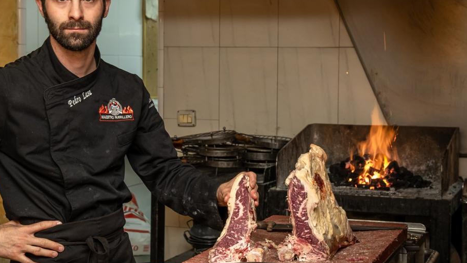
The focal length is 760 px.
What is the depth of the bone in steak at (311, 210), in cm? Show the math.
Opposite edges: (313, 144), (313, 261)
Physical size ≈ 36.6 cm
Apparent size = 261 − 144 = 117 px
Distance = focal length × physical size / apparent size = 760 × 36.6 / 117 = 237.7 cm
